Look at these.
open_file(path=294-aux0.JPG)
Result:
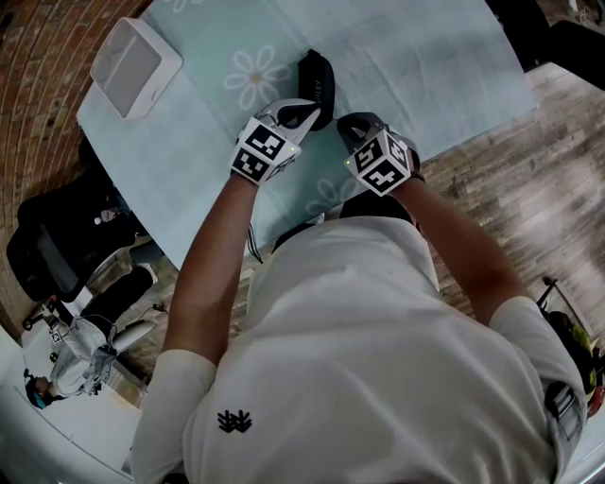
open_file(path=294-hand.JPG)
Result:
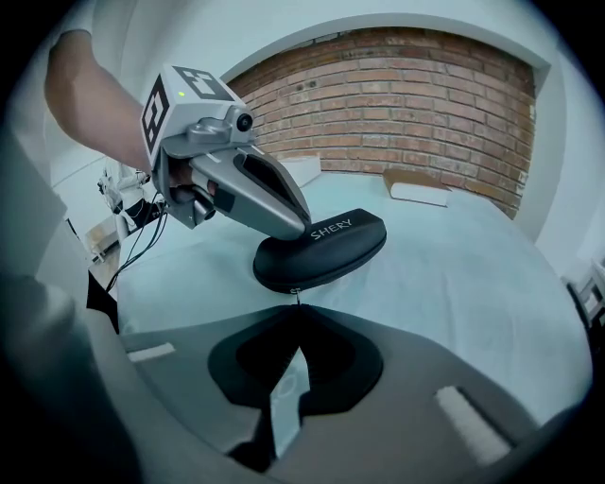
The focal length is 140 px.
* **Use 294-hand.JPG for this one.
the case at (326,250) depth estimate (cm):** 12.4
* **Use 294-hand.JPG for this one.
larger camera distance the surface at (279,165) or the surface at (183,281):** surface at (183,281)
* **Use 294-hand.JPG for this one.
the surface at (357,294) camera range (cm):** 13.8
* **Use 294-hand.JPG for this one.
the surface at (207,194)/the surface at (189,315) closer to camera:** surface at (207,194)
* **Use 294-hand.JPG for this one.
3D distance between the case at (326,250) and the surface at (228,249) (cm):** 17.6
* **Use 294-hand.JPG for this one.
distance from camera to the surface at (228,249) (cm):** 22.2
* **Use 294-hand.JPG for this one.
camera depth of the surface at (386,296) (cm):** 13.1
